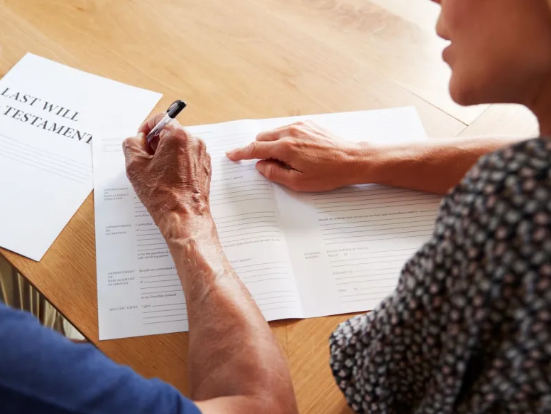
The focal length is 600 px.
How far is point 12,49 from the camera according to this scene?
114 centimetres

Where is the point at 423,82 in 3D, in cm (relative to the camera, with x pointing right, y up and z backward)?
(28, 23, -115)

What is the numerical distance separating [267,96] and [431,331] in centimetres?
63

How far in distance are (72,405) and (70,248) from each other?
1.24 feet

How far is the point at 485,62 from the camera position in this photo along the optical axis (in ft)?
2.33

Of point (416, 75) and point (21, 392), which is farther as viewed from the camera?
point (416, 75)

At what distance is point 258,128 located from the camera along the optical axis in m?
1.05

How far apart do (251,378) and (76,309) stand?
270 mm

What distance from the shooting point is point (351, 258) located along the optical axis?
2.90ft

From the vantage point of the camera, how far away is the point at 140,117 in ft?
3.46

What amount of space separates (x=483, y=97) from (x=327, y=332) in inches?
14.2

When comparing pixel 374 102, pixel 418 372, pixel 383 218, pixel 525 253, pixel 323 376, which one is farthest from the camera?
pixel 374 102

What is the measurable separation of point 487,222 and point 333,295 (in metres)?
0.35

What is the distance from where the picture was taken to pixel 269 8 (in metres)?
1.25

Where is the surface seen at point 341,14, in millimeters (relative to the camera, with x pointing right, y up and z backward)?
(136, 398, -1268)

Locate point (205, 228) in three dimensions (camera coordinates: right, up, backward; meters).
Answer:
(-0.10, -0.03, -0.88)

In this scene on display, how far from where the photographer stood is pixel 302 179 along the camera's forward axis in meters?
0.96

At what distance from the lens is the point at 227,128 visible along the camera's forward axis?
3.43 feet

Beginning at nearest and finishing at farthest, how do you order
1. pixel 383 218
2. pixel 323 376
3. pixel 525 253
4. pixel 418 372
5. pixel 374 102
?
1. pixel 525 253
2. pixel 418 372
3. pixel 323 376
4. pixel 383 218
5. pixel 374 102

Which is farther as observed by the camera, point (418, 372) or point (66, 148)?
point (66, 148)

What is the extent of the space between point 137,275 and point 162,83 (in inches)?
16.1

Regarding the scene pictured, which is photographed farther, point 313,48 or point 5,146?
point 313,48

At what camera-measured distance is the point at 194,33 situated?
1190 millimetres
